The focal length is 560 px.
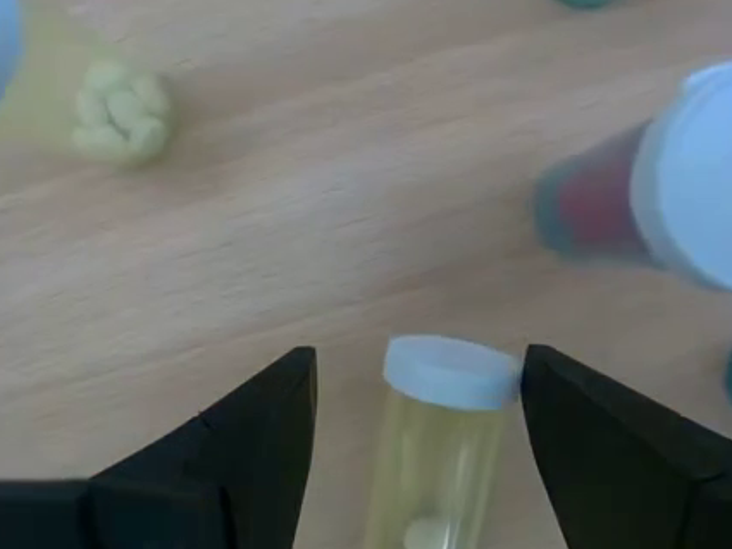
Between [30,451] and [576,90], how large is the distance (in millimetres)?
150

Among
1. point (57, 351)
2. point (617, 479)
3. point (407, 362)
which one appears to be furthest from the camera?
point (57, 351)

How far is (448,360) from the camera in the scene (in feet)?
0.35

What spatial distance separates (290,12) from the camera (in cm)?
11.7

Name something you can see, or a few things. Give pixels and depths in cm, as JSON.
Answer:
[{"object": "small yellow-green bottle", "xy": [436, 444], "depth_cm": 12.2}]

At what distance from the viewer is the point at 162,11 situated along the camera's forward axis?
0.12 metres

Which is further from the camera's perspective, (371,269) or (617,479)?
(371,269)

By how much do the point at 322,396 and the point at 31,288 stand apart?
0.240ft

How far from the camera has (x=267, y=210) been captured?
0.411ft

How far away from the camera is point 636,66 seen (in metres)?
0.12

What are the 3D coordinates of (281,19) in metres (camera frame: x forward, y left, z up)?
(0.117, 0.018, 0.054)

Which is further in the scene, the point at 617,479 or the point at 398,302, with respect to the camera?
the point at 398,302

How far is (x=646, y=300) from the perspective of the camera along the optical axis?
4.75 inches

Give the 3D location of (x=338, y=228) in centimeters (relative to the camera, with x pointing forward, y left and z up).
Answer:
(12.5, 0.6, 1.0)

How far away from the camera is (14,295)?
131 mm

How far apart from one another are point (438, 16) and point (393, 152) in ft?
0.10

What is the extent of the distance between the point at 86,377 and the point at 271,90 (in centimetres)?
7.9

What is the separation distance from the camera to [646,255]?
7.4cm
